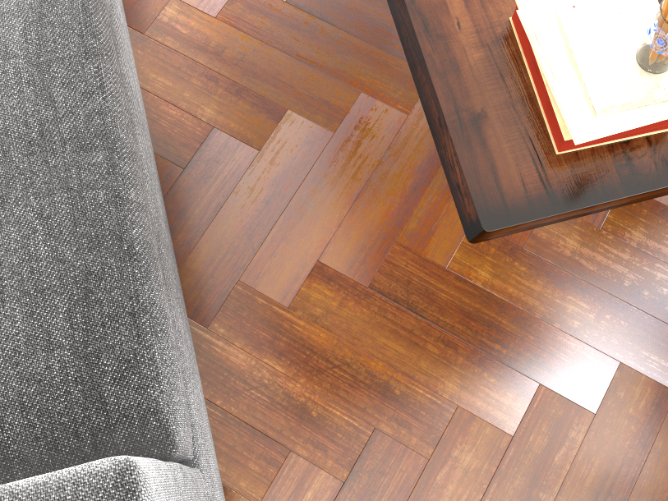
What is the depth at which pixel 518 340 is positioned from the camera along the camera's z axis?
1636 mm

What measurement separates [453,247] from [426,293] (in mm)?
132

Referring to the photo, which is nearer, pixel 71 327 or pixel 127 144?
pixel 71 327

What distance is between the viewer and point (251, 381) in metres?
1.61

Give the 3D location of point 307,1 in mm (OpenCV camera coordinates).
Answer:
(-69, -655, 1951)

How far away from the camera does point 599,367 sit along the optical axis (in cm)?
161

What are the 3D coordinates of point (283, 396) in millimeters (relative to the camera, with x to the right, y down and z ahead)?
(-113, 323, 1602)

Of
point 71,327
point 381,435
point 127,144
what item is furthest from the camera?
point 381,435

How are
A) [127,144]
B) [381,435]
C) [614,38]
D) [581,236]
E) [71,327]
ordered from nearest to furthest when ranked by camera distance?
[614,38] < [71,327] < [127,144] < [381,435] < [581,236]

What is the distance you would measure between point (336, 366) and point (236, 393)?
231mm

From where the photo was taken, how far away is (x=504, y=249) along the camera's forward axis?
1711 millimetres

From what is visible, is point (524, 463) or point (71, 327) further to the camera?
point (524, 463)

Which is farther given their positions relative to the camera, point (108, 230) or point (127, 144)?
point (127, 144)

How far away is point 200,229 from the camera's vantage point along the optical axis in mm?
1739

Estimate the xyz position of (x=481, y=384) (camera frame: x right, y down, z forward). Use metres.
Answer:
(0.33, 0.30, 1.60)

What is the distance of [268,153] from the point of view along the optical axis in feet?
5.92

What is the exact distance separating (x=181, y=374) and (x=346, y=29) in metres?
1.04

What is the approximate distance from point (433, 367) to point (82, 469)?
873 mm

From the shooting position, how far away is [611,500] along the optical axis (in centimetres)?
152

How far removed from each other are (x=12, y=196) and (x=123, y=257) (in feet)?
0.77

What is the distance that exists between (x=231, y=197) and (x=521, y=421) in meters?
0.85

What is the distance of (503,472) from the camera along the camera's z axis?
1.54 m

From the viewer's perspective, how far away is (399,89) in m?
1.86
